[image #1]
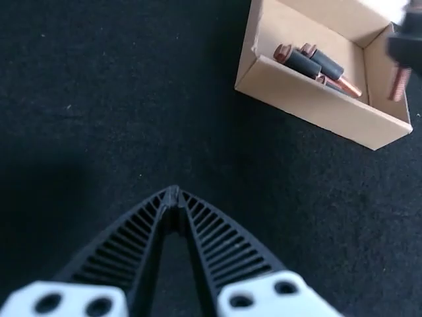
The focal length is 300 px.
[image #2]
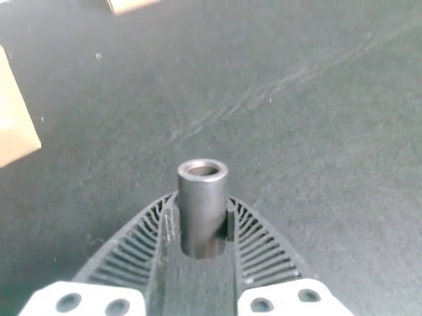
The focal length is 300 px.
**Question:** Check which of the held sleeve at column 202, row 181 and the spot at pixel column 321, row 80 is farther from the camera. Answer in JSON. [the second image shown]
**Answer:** {"answer": "spot at pixel column 321, row 80"}

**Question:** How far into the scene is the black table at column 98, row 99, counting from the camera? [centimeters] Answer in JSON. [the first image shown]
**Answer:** {"answer_cm": 19.6}

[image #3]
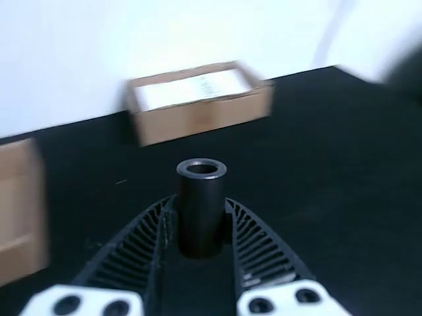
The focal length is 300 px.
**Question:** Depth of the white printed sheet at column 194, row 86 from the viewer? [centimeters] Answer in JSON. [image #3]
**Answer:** {"answer_cm": 43.3}

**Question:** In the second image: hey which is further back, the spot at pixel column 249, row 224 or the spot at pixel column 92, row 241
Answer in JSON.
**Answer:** {"answer": "spot at pixel column 92, row 241"}

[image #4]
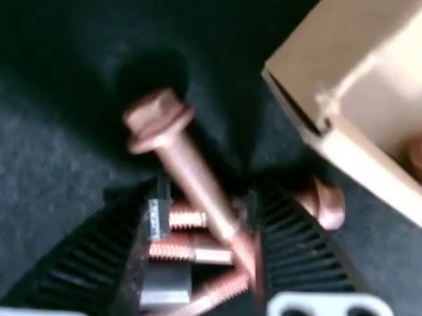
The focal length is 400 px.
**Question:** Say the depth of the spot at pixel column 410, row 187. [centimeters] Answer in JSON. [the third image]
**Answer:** {"answer_cm": 32.9}

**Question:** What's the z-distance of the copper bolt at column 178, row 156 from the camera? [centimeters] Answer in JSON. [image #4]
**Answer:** {"answer_cm": 11.2}

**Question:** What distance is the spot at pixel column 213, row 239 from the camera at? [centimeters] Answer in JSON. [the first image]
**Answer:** {"answer_cm": 9.8}

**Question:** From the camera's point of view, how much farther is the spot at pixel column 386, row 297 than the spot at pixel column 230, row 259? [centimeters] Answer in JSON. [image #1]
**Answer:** {"answer_cm": 11.6}

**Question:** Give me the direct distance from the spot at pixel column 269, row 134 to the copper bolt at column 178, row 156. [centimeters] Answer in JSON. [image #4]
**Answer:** {"answer_cm": 3.3}

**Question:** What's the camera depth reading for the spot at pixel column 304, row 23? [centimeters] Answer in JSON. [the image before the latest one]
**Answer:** {"answer_cm": 51.1}

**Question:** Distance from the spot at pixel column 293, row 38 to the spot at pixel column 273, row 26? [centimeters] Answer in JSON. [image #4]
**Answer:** {"answer_cm": 0.7}

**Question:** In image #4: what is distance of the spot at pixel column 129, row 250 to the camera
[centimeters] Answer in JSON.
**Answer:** {"answer_cm": 9.8}

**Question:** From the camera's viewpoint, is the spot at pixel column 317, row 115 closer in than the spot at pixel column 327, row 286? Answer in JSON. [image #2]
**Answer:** {"answer": false}

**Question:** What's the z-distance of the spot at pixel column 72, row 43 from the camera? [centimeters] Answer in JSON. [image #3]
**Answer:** {"answer_cm": 38.6}

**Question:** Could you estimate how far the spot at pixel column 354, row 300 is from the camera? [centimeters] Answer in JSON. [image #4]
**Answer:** {"answer_cm": 7.9}

